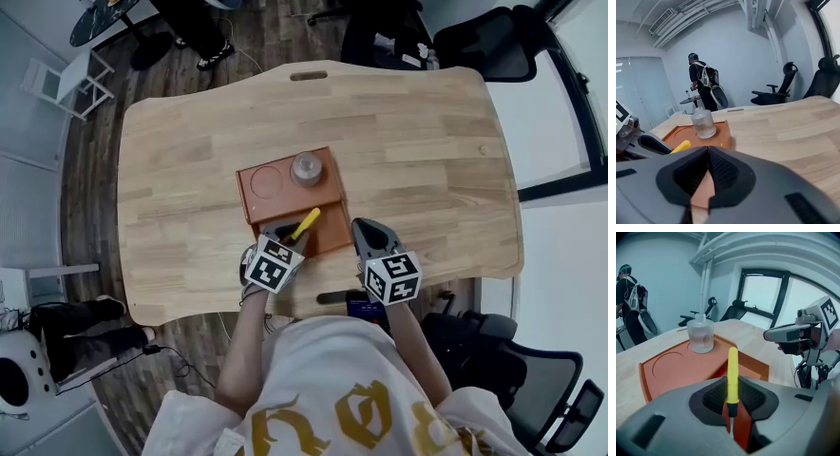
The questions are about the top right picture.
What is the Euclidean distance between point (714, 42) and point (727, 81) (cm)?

103.7 centimetres

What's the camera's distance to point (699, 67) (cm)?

125.4 centimetres

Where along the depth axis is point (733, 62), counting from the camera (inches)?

69.3 inches

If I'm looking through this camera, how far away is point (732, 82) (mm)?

1965 millimetres

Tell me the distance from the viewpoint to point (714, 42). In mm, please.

1603 millimetres

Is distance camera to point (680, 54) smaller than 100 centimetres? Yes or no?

no

